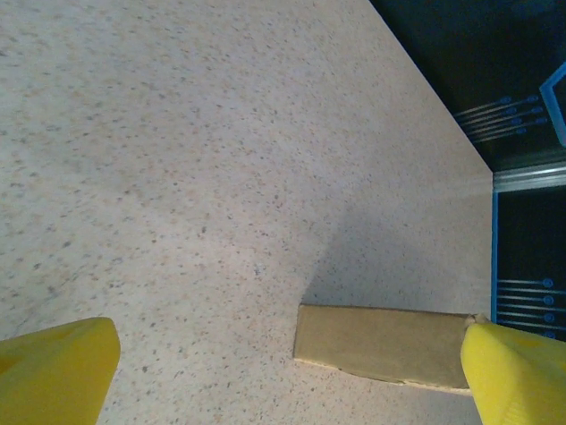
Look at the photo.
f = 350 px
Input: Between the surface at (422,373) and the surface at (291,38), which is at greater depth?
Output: surface at (291,38)
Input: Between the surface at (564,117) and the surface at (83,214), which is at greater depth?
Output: surface at (564,117)
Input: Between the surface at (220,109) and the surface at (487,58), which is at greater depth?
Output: surface at (487,58)
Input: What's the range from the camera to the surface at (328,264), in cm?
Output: 37.6
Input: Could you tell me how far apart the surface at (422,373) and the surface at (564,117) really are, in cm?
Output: 68.1
